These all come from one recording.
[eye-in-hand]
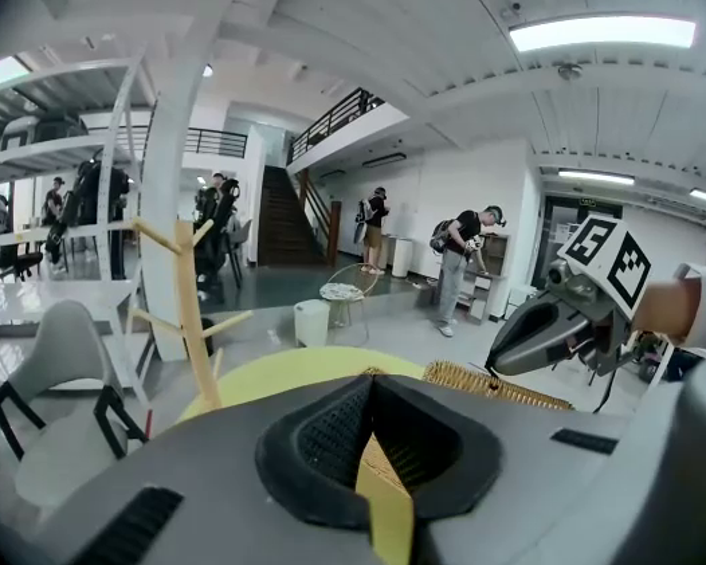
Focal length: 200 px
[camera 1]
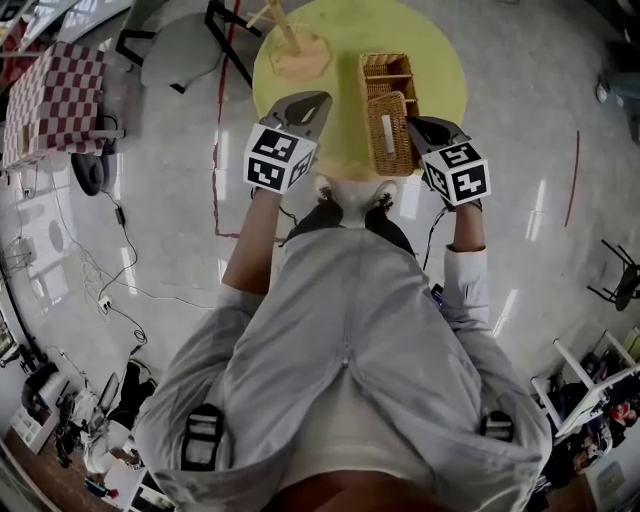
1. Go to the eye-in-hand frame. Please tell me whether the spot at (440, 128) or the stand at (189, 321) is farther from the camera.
The spot at (440, 128)
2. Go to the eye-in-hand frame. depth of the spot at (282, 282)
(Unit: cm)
258 centimetres
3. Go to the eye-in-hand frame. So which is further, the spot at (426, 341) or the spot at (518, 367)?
The spot at (426, 341)
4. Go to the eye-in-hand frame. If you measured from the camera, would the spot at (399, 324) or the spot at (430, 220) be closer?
The spot at (399, 324)
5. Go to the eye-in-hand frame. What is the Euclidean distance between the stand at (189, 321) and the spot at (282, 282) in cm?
250 centimetres
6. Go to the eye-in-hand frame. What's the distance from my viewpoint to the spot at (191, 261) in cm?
18 centimetres
